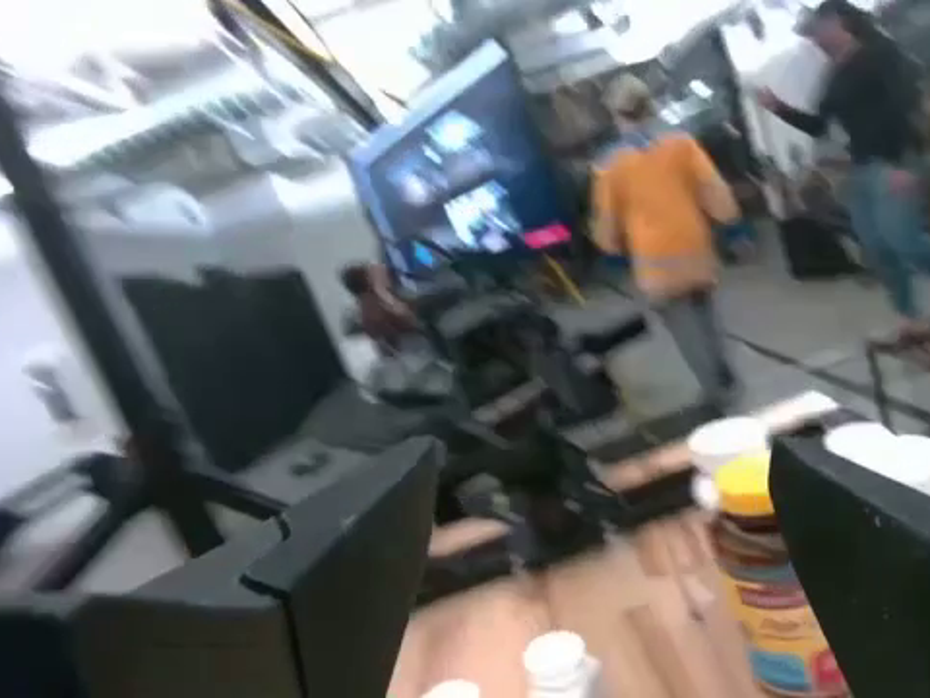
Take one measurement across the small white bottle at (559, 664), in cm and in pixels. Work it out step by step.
Actual span ≈ 5.3 cm
Opposite edges: (524, 664), (599, 664)
Apparent span = 599 - 524 = 75 px
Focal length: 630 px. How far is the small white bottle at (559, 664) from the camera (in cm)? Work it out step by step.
Depth = focal length · actual span / apparent span = 630 · 5.3 / 75 = 44.5 cm
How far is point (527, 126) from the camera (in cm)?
103.8
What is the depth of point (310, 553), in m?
0.065
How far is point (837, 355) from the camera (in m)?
3.236
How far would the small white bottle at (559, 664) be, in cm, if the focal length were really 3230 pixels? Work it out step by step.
Depth = focal length · actual span / apparent span = 3230 · 5.3 / 75 = 228.3 cm
